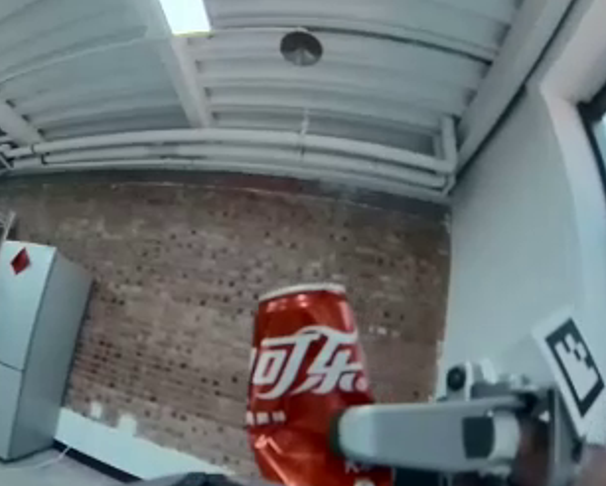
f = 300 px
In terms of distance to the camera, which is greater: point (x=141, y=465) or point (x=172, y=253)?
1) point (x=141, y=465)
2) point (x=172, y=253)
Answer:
2
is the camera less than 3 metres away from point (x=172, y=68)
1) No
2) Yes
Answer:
2
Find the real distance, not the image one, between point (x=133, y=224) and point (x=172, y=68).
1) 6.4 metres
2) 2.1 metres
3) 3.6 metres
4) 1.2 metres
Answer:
4
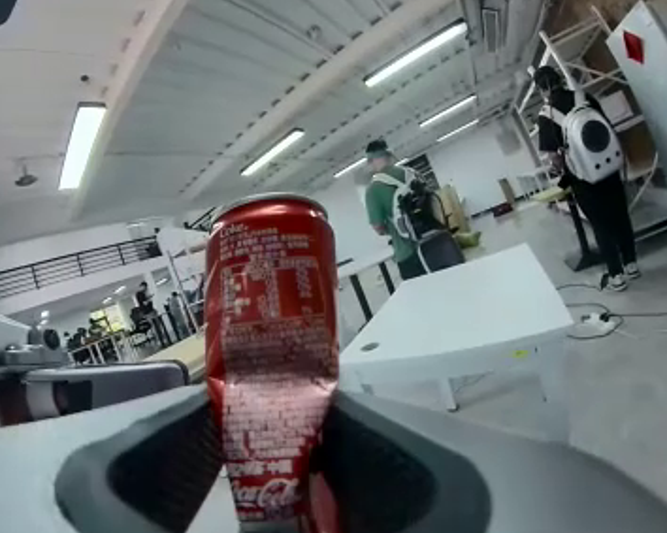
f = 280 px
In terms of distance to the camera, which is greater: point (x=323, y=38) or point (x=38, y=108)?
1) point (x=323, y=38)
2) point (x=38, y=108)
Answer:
1
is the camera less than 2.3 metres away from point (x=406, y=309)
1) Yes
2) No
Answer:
1
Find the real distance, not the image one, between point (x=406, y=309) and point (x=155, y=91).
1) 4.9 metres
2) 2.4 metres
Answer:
2
